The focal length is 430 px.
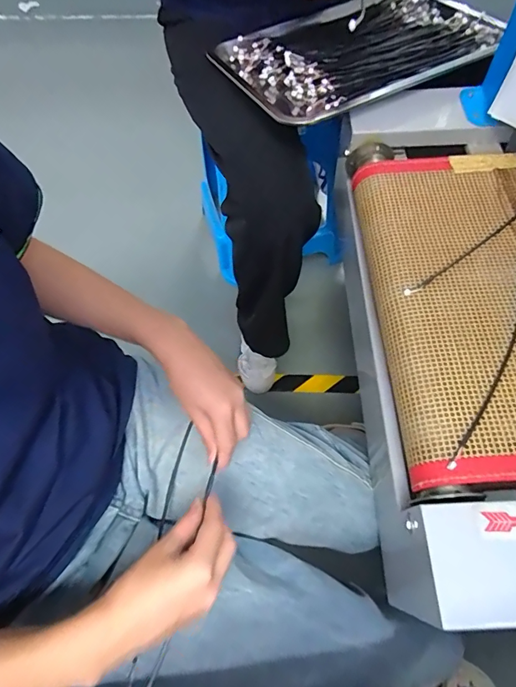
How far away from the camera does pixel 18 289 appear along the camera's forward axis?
33.2 cm

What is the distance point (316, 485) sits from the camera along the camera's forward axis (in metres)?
0.50

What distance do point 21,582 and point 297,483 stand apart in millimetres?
270

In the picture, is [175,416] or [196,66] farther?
[196,66]

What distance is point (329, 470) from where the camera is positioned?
513mm

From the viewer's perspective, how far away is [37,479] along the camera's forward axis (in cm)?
34.9

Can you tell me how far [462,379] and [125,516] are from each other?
1.166 feet

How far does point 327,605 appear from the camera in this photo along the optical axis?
45.8cm

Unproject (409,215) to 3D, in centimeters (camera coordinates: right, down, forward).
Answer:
(18.0, -15.2, 49.5)

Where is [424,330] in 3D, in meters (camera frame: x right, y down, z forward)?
(0.171, -0.014, 0.433)

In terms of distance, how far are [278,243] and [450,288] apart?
31.7 cm

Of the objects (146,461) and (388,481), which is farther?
(388,481)

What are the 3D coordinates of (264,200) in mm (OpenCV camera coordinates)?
(11, -223, 657)

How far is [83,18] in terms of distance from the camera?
1.80m

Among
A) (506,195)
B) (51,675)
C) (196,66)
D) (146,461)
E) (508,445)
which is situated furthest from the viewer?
(196,66)

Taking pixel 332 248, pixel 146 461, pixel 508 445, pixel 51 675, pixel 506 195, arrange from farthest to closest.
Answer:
pixel 332 248, pixel 506 195, pixel 146 461, pixel 508 445, pixel 51 675

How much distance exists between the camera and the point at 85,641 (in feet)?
1.01

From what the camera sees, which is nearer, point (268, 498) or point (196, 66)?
point (268, 498)

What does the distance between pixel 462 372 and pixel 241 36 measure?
24.31 inches

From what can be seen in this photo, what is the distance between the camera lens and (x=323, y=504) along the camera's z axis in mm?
496

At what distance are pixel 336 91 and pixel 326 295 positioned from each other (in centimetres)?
64.2

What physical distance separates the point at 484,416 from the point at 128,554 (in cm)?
36.4

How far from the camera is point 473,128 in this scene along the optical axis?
21.47 inches
